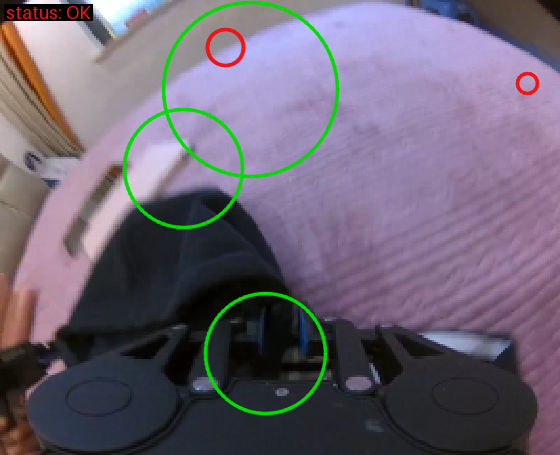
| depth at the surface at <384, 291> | 174 mm |
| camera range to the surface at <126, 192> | 395 mm |
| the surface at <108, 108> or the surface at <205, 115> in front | the surface at <205, 115> |
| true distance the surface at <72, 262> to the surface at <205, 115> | 400 mm |
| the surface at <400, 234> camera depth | 189 mm |
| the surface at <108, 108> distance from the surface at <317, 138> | 1762 mm |
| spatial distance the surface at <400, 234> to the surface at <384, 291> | 48 mm |
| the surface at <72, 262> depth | 395 mm |
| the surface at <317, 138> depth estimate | 281 mm |
